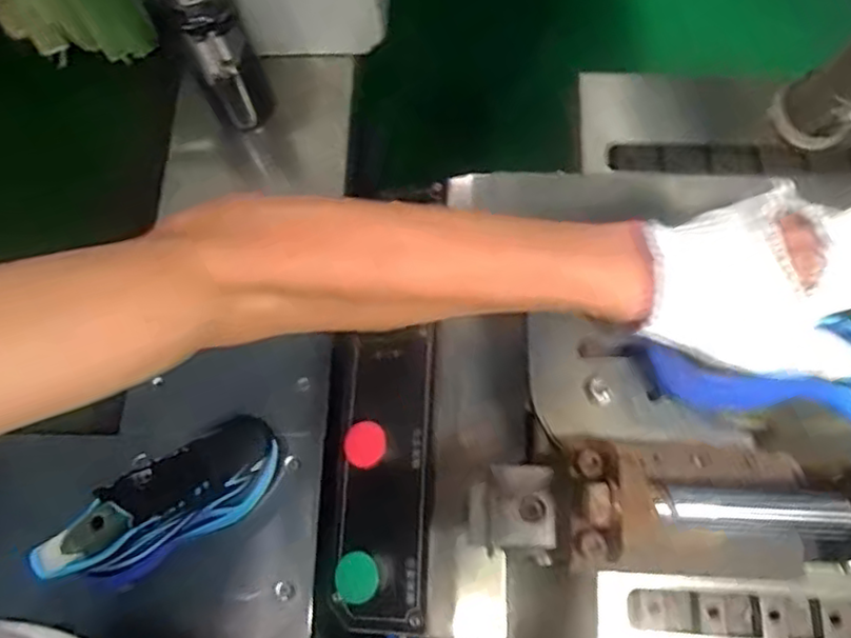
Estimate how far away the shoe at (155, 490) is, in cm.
72.1
